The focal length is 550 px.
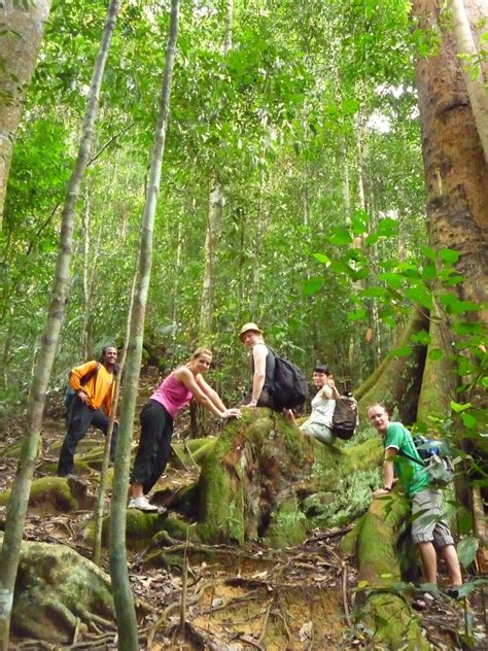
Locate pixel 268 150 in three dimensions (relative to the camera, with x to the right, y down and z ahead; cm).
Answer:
(29, -210, 655)

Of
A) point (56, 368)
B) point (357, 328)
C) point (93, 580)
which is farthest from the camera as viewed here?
point (56, 368)

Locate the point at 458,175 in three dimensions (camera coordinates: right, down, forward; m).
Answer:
(2.93, -2.04, 7.45)

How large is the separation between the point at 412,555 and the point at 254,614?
1.92 meters

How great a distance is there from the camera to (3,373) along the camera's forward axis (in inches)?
504

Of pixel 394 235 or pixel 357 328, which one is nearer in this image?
pixel 394 235

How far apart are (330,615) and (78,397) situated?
4.14 m

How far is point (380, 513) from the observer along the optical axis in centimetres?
507

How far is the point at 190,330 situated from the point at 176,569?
1021 cm

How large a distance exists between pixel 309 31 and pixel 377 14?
8.24 feet

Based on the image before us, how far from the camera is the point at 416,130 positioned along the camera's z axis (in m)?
14.5

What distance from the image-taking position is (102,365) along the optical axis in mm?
7082

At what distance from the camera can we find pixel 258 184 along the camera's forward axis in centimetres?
1155

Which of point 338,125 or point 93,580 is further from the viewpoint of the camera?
point 338,125

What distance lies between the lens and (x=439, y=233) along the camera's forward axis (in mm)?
7215

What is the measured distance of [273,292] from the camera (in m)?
13.1

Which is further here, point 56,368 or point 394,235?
point 56,368

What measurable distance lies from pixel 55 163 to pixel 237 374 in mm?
5988

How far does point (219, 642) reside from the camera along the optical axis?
363 cm

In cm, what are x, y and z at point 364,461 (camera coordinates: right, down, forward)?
(140, 157, 629)

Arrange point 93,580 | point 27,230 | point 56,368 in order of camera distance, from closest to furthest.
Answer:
point 93,580
point 27,230
point 56,368

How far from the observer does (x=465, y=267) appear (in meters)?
6.71

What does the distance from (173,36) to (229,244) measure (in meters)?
9.24
